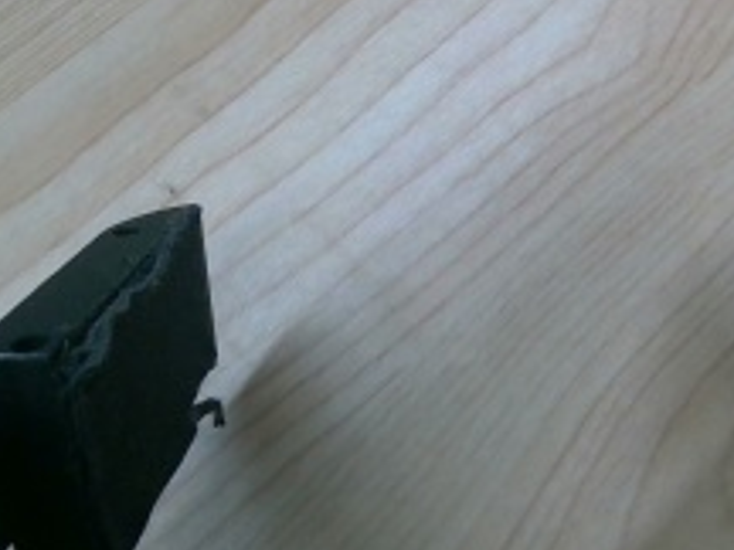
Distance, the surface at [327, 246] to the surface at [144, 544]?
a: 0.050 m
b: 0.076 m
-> a
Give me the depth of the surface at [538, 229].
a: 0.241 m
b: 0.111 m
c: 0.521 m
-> b
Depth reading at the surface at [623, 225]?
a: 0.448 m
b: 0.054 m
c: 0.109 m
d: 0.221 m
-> c
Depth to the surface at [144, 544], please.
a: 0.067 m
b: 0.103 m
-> b
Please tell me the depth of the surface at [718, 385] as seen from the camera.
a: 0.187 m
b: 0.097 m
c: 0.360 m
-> b
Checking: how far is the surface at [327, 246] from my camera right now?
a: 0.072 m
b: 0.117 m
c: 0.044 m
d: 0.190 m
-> b
